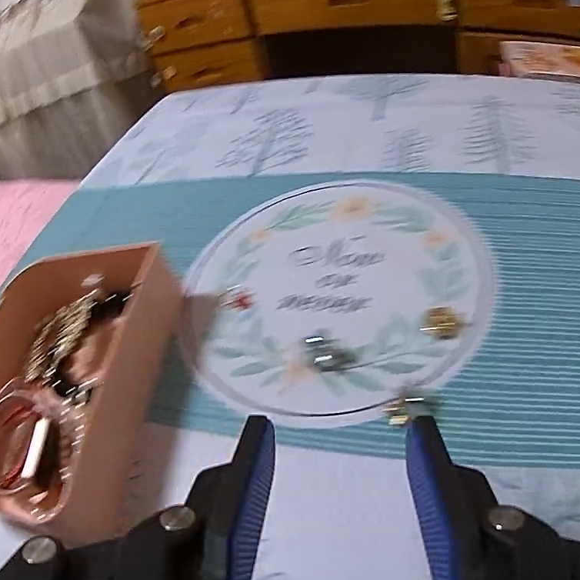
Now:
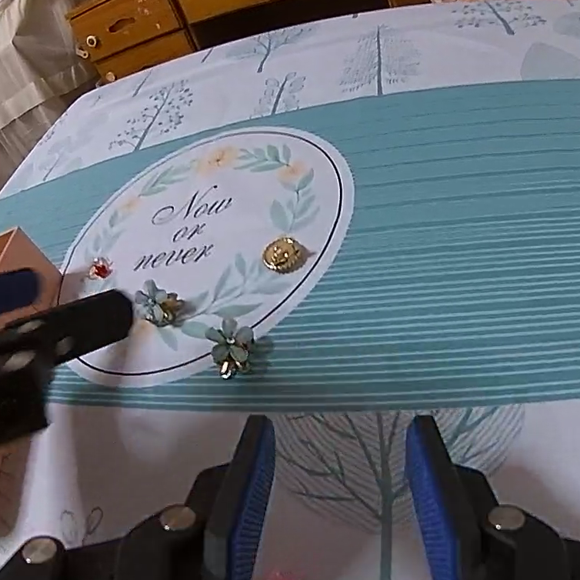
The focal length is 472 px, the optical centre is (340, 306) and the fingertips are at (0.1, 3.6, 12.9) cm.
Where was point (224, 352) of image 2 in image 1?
[395, 406]
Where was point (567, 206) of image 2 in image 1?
out of view
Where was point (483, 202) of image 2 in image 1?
out of view
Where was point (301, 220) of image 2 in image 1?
[452, 290]
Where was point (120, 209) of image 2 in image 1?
[248, 238]
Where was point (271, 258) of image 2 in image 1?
[431, 323]
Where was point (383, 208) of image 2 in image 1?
[522, 292]
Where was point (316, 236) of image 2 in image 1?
[469, 309]
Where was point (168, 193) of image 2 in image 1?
[303, 232]
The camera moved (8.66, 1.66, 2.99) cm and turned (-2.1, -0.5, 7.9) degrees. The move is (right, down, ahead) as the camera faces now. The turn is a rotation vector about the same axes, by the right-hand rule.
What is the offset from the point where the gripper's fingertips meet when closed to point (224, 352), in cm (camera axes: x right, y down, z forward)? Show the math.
In image 1: (395, 406)
Lens distortion: small
Corrected for the turn = (395, 406) rotated by (2.1, 0.5, -7.9) degrees = (411, 379)
Parallax in x = 411 - 224 = 187 px
Pixels from centre = 411 - 340 = 71 px
Depth = (focal length · move right - pixels from centre · move ahead) / parallax = (472 · 8.66 - 71 · 2.99) / 187 = (4087.52 - 212.29) / 187 = 3875.23 / 187 = 20.7 cm
Right of the camera = (x - centre x) · depth / focal length = (224 - 340) · 20.7 / 472 = -5.1 cm
Down from the camera = (y - centre y) · depth / focal length = (352 - 306) · 20.7 / 472 = 2.0 cm
From the fingertips = (right, down, depth) - fingertips = (-5.1, 2.0, 20.7) - (0.1, 3.6, 12.9) = (-5.2, -1.6, 7.8) cm
Is that point where the fingertips would close? no
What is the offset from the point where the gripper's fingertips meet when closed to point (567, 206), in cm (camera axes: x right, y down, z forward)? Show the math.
In image 1: out of view, so can't triangulate
Estimated depth ≈ 20.6 cm
Right of the camera ≈ 11.0 cm
Down from the camera ≈ -4.8 cm
From the fingertips = (right, down, depth) - fingertips = (11.0, -4.8, 20.6) - (0.1, 3.6, 12.9) = (10.9, -8.4, 7.7) cm
Is that point where the fingertips would close? no
